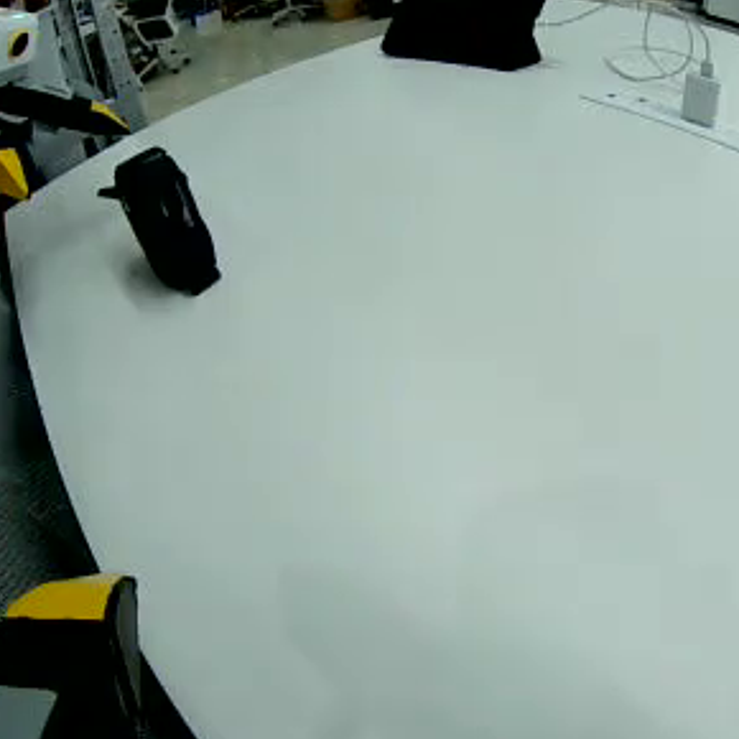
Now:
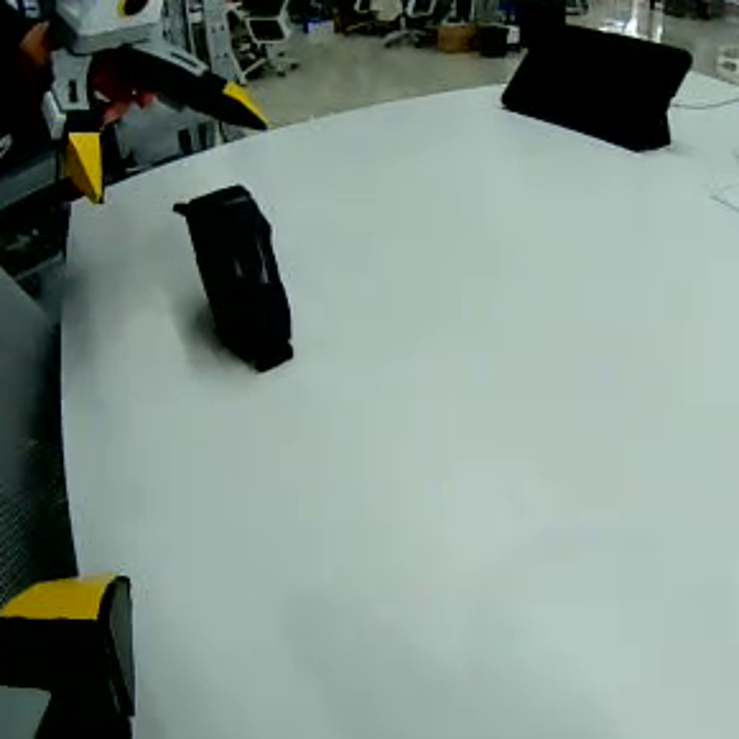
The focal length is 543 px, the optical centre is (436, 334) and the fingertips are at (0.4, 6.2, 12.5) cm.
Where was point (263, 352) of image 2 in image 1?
[196, 280]
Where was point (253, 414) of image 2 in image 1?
[202, 352]
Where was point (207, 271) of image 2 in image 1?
[137, 222]
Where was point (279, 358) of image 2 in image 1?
[211, 281]
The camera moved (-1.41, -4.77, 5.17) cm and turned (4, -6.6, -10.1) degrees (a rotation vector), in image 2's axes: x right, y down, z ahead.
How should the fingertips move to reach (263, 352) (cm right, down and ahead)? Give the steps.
Match in image 1: (196, 280)
Lens distortion: too large to triangulate
Depth ≈ 30.1 cm
Right of the camera ≈ -9.9 cm
Down from the camera ≈ 1.1 cm
From the fingertips = (right, down, depth) − fingertips = (-9.9, 1.1, 30.1) − (0.4, 6.2, 12.5) = (-10.3, -5.1, 17.6) cm
Between the fingers? no
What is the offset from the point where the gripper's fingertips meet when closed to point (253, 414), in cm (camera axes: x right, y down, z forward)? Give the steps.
Match in image 1: (202, 352)
Lens distortion: too large to triangulate
Depth ≈ 27.8 cm
Right of the camera ≈ -9.8 cm
Down from the camera ≈ 4.3 cm
From the fingertips = (right, down, depth) − fingertips = (-9.8, 4.3, 27.8) − (0.4, 6.2, 12.5) = (-10.2, -1.9, 15.3) cm
Between the fingers? no
